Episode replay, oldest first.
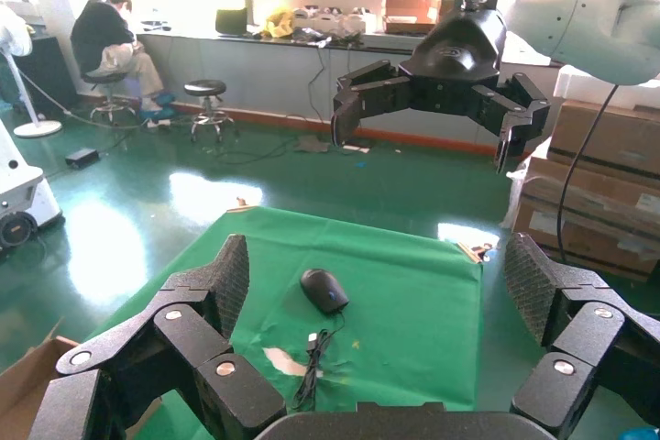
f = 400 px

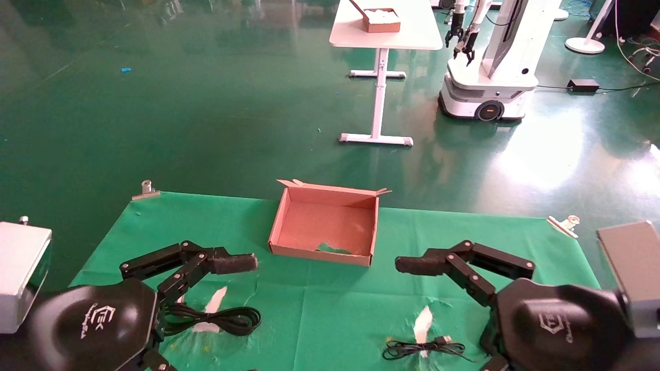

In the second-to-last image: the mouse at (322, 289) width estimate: 5.4 cm
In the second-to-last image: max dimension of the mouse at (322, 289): 9.3 cm
